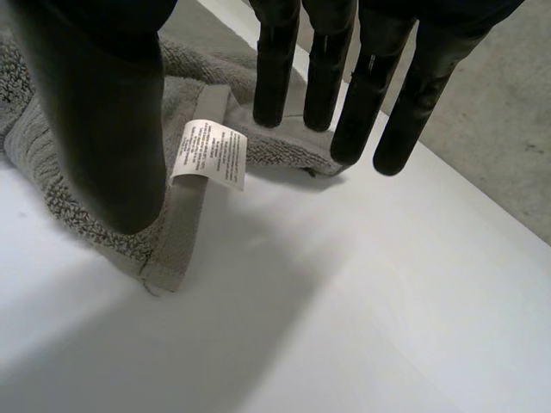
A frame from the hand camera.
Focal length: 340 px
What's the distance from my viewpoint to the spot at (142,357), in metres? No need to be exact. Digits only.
0.20
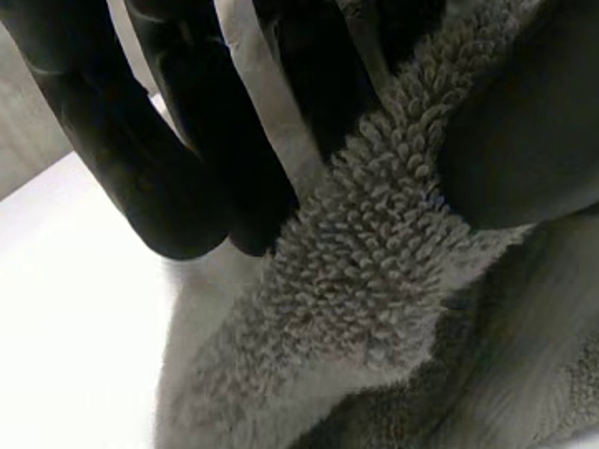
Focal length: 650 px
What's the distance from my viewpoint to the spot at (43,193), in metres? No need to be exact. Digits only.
0.65
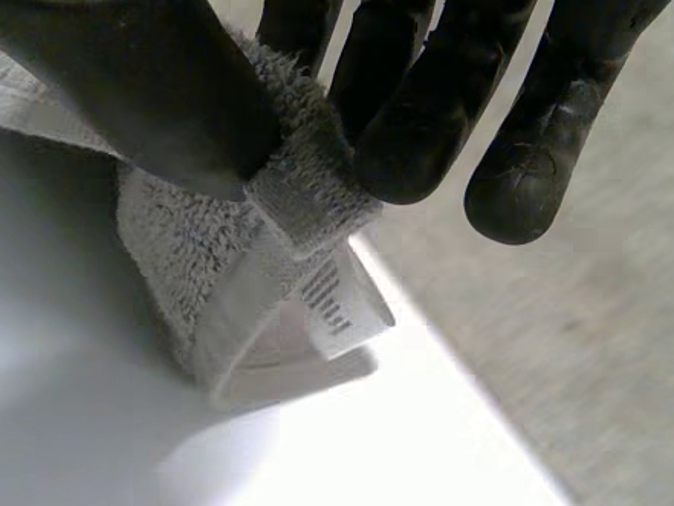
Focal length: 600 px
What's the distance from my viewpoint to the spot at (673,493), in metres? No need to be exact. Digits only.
0.54
